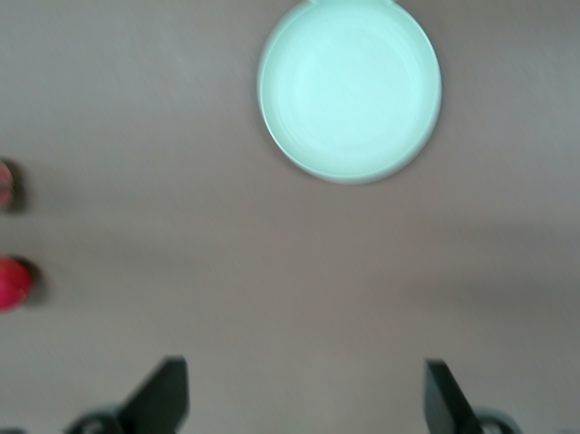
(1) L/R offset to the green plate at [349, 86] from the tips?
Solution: 1.2 inches right
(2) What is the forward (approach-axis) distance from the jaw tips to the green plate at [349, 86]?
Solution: 15.2 inches
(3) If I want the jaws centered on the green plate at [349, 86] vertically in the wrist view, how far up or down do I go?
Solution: 7.7 inches up
